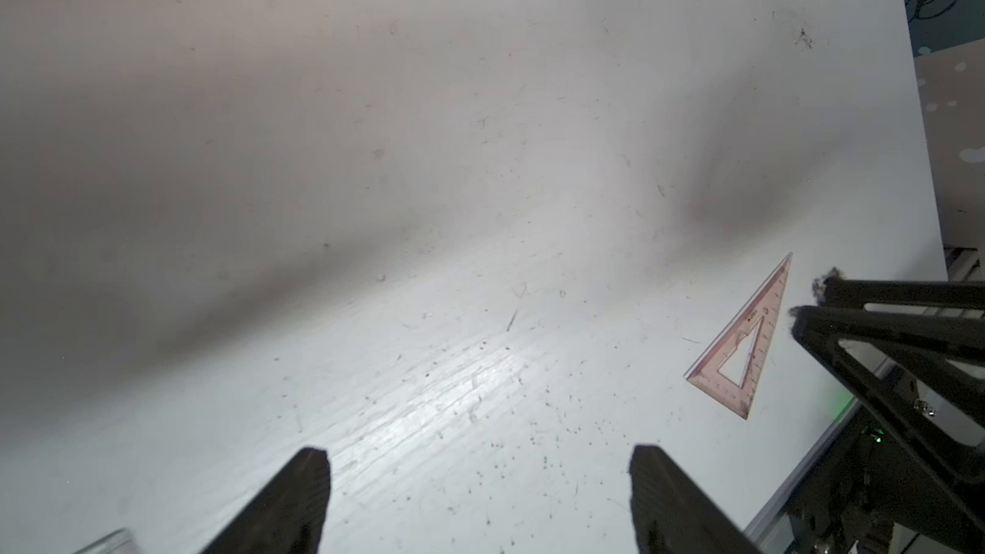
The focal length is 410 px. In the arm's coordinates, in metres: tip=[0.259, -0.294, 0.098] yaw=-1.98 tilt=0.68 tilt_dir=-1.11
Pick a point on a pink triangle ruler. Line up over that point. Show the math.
Pink triangle ruler: pixel (754, 323)
Going straight down, the gripper lands at: (387, 366)
Gap right in the picture ≈ 0.255 m
Gap up in the picture ≈ -0.005 m (measured in the arm's xy plane; from this camera angle, the point appears above the landing spot)
Picture right, in the arm's axes = (cos(yaw), sin(yaw)) = (cos(-1.98), sin(-1.98)) = (-0.398, -0.917)
Picture up, in the arm's axes = (-sin(yaw), cos(yaw)) = (0.917, -0.398)
Move = gap right × picture right + gap up × picture up = 0.255 × (-0.398, -0.917) + (-0.005) × (0.917, -0.398) = (-0.106, -0.232) m
Target = tip + move = (0.259, -0.294) + (-0.106, -0.232) = (0.153, -0.526) m
Distance to move = √((-0.106)² + (-0.232)²) = 0.255 m
Lined up before the move (within 0.02 m)? 0.255 ≥ 0.02, so no
